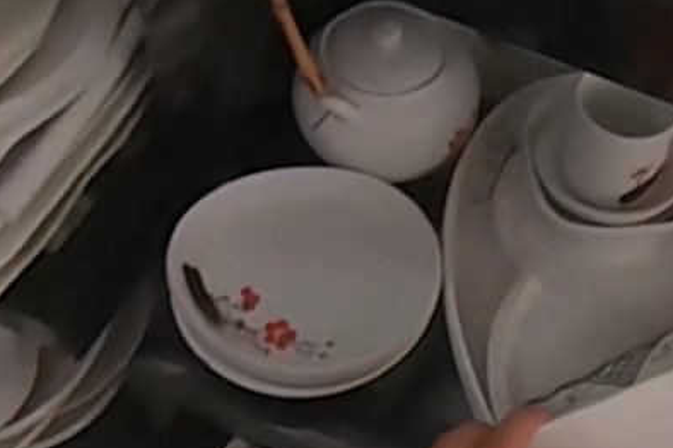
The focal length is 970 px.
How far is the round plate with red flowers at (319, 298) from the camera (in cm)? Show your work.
Endpoints: (166, 282), (441, 282)
Real size: about 18.2 cm
Size in pixels = 441 - 166 = 275 px
Depth = focal length * real size / size in pixels = 970 * 18.2 / 275 = 64.2 cm
